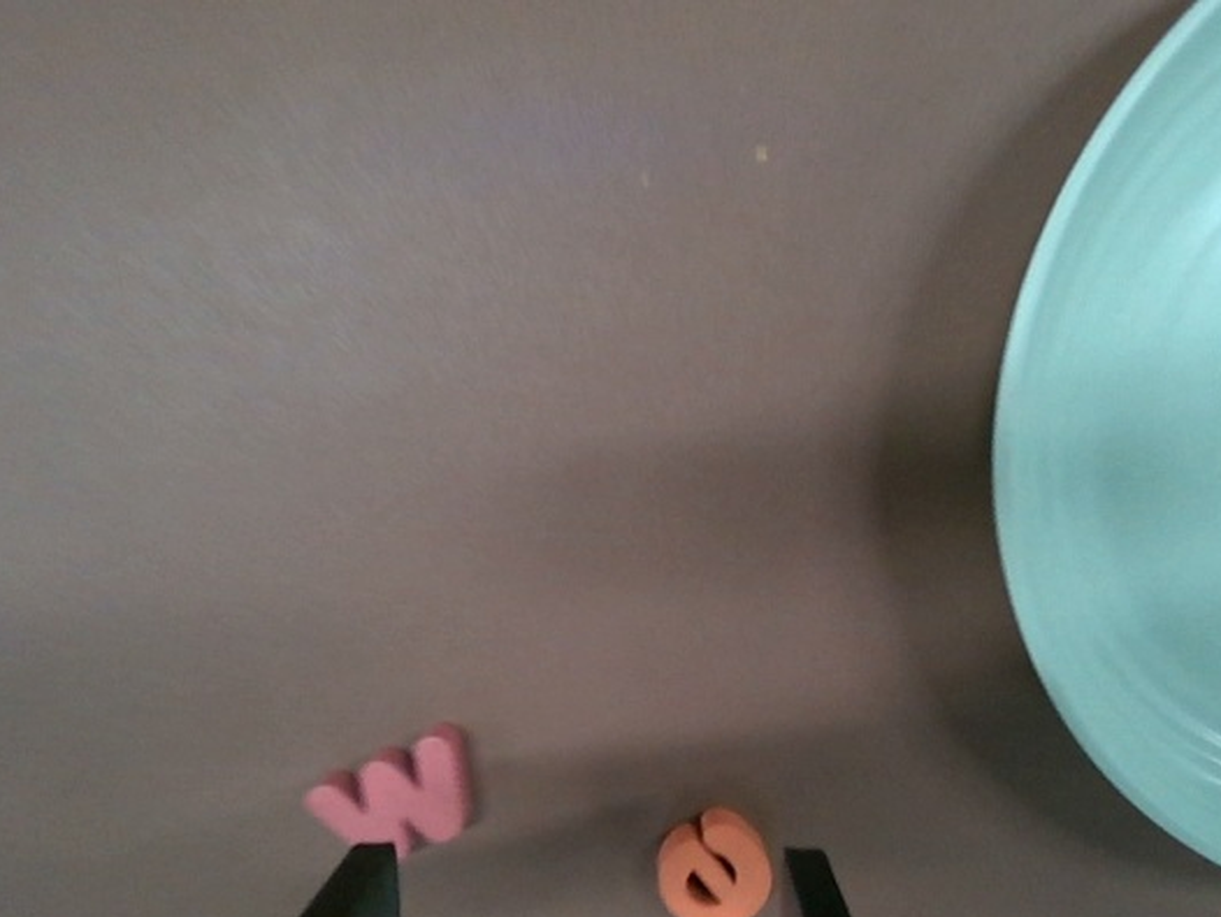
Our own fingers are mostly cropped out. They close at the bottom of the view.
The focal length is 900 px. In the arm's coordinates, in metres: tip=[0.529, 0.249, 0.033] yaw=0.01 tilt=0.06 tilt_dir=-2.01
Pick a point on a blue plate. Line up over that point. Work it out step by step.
Blue plate: pixel (1191, 493)
Spot straight below the gripper: (609, 787)
Gap right in the picture ≈ 0.122 m
Gap up in the picture ≈ 0.068 m
Picture right, in the arm's axes = (cos(yaw), sin(yaw)) = (cos(0.01), sin(0.01)) = (1.000, 0.010)
Picture up, in the arm's axes = (-sin(yaw), cos(yaw)) = (-0.010, 1.000)
Move = gap right × picture right + gap up × picture up = 0.122 × (1.000, 0.010) + 0.068 × (-0.010, 1.000) = (0.121, 0.069) m
New position = tip + move = (0.529, 0.249) + (0.121, 0.069) = (0.650, 0.318) m
Distance to move = √(0.121² + 0.069²) = 0.139 m
Lined up before the move (within 0.02 m)? 0.139 ≥ 0.02, so no
